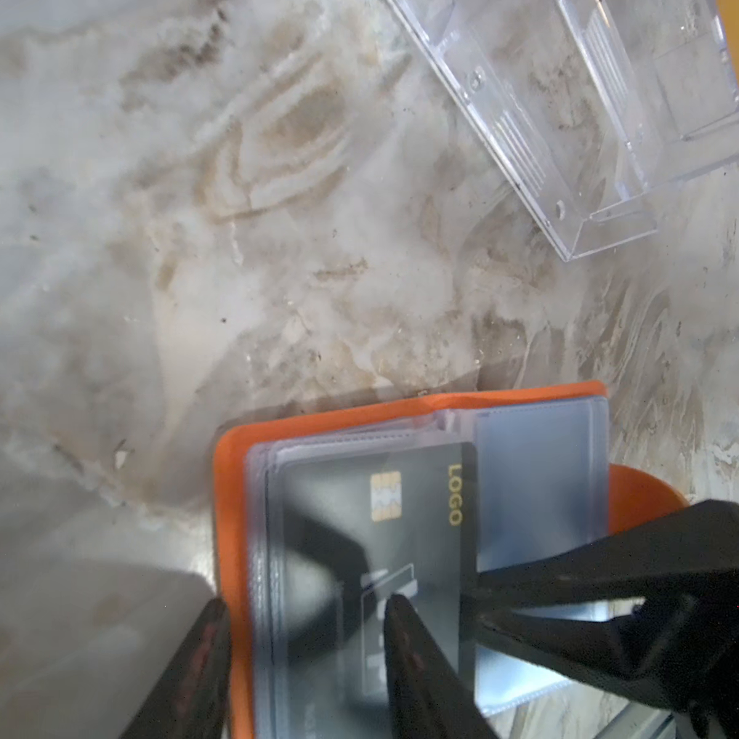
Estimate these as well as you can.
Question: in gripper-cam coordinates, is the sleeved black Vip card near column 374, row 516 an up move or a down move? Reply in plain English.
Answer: It's up.

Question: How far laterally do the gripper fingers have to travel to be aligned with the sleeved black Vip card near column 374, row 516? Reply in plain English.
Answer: It comes to 1.8 cm to the right.

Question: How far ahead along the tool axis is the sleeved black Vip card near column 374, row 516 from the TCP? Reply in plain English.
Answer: 1.8 cm or so.

